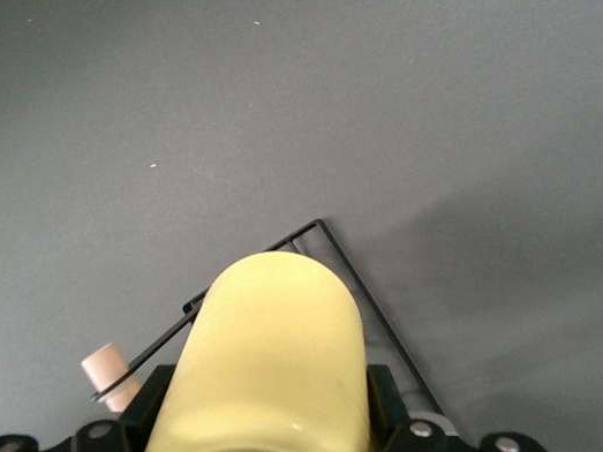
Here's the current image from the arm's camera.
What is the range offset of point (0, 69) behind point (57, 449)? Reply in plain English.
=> It's 9.8 in deeper.
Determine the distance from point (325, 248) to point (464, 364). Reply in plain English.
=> Just about 5.2 in.
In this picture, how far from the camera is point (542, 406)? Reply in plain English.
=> Maybe 12.5 in.
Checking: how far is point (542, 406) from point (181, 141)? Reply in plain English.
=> Just about 12.9 in.
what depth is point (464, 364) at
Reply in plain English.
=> Estimated at 12.8 in.
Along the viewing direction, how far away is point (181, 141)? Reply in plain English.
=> The depth is 13.3 in.
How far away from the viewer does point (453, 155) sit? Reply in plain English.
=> Point (453, 155) sits about 11.8 in away.
